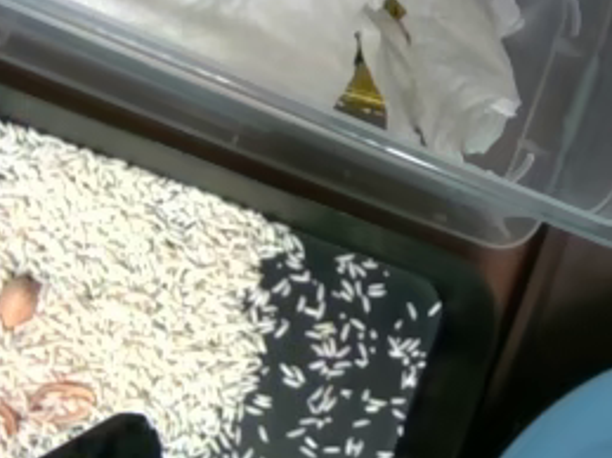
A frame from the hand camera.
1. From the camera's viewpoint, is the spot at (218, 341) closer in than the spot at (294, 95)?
Nope.
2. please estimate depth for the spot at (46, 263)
Roughly 28.6cm.
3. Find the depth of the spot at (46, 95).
Roughly 28.7cm.
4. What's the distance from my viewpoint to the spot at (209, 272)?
Roughly 29.1cm.
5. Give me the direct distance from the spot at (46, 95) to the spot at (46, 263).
Roughly 5.7cm.
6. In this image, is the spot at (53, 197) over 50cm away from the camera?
Nope.
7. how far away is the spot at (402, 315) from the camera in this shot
Roughly 29.7cm.
